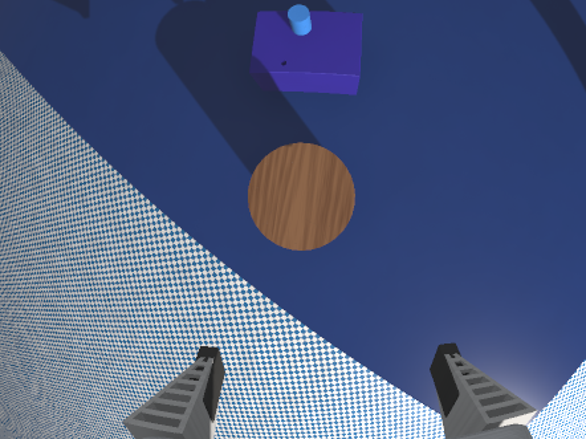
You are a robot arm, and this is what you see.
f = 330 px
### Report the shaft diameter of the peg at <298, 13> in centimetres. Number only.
1.5

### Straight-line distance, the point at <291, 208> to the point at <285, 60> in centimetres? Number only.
11.2

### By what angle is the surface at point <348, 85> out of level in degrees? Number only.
90

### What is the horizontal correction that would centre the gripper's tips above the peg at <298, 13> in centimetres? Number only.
19.1

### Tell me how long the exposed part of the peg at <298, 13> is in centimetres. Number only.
2.0

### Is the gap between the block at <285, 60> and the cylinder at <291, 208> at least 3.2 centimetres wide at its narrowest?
yes

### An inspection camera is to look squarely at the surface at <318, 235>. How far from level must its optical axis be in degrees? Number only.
90

